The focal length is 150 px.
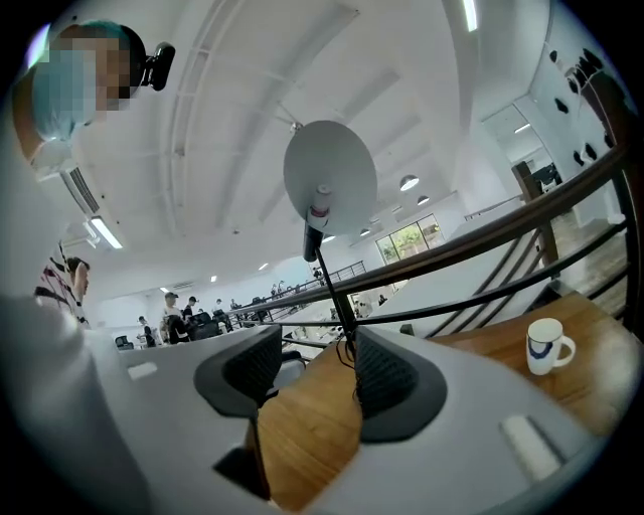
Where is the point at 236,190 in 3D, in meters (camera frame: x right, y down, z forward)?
(-2.163, -1.704, 3.604)

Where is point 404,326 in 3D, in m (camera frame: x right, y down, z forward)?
(1.325, 1.114, 2.039)

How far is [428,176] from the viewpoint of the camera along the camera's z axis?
5005 millimetres

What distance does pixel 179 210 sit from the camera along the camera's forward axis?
311.7 cm

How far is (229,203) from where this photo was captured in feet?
13.005

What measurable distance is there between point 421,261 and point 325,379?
64.1 centimetres

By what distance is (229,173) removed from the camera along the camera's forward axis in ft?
9.852

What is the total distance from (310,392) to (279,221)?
601.9 cm

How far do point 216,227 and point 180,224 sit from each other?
4.155ft

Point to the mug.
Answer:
(545, 344)

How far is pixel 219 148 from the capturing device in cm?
229.7

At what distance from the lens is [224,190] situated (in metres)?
3.418

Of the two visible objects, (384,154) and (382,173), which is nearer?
(384,154)

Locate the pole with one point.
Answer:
[331,286]

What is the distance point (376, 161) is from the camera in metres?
4.174

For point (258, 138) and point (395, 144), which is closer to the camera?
point (258, 138)

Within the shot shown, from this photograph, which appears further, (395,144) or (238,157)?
(395,144)

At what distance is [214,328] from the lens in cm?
243.8

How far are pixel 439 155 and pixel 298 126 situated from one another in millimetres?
4991
